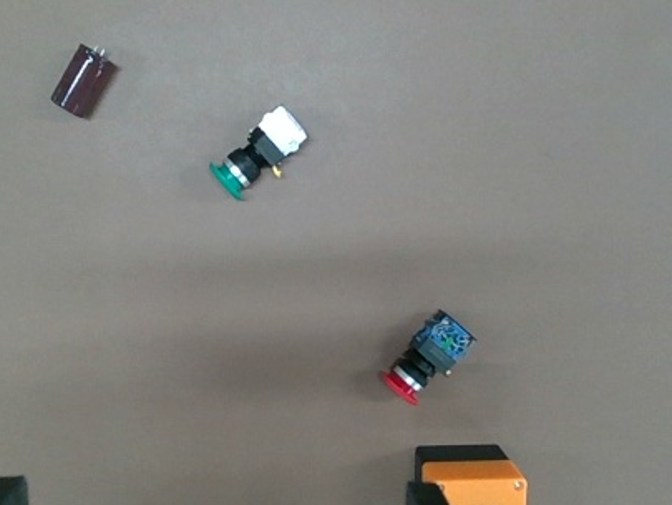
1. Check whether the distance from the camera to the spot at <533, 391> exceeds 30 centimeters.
Yes
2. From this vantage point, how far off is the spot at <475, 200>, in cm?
Around 55.4 centimeters.
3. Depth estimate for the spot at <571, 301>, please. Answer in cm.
57.5 centimeters from the camera.
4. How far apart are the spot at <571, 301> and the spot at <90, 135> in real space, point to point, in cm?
Around 43.3 centimeters.
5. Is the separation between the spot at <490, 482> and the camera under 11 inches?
No
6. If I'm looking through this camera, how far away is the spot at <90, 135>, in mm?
Close to 517 millimeters.
